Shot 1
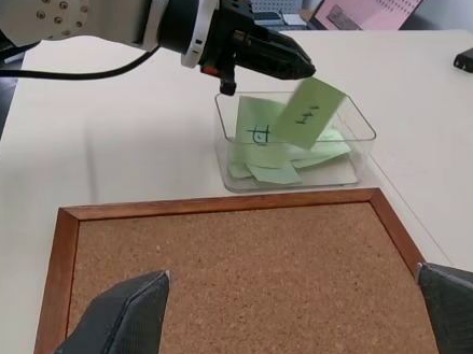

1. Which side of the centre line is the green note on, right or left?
Right
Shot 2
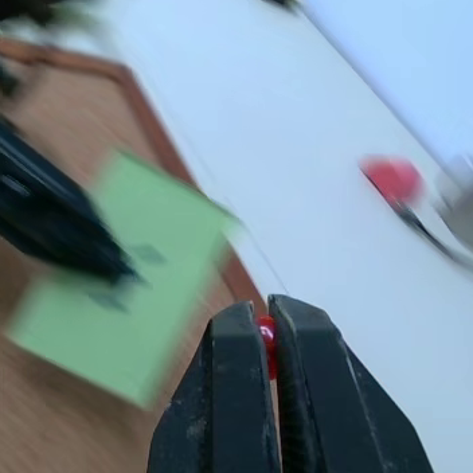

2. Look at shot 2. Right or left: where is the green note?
Left
